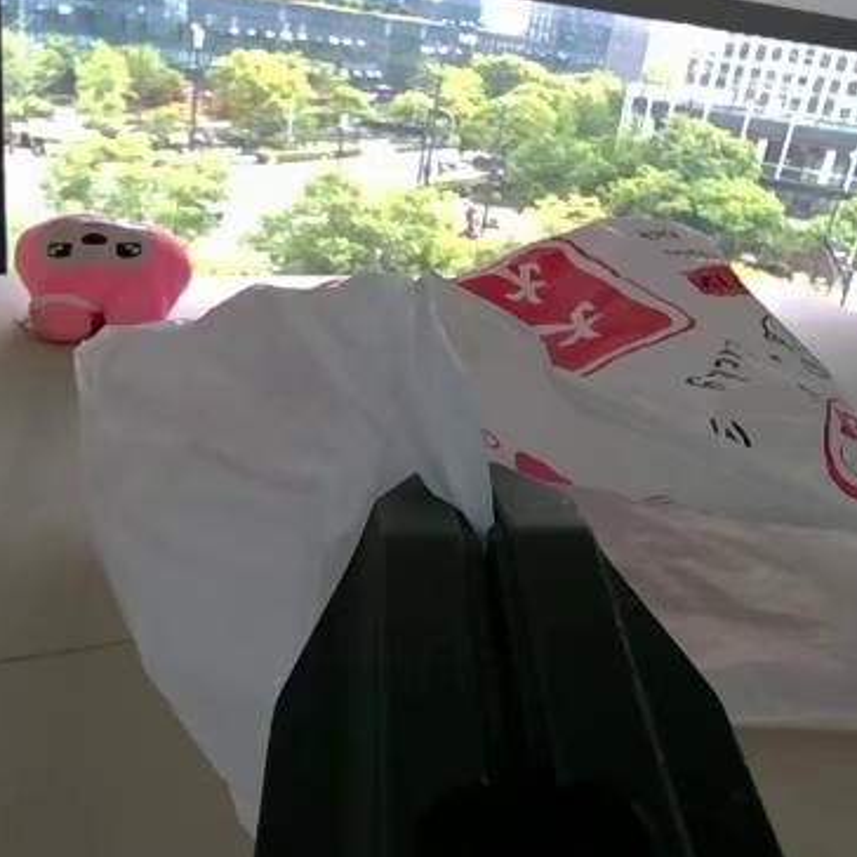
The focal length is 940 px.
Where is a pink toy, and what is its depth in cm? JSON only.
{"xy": [92, 269], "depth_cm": 48.1}
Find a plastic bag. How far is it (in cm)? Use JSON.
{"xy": [307, 380], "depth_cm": 12.7}
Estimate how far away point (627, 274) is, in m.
0.229
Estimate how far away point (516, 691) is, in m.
0.065
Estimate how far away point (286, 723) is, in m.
0.067
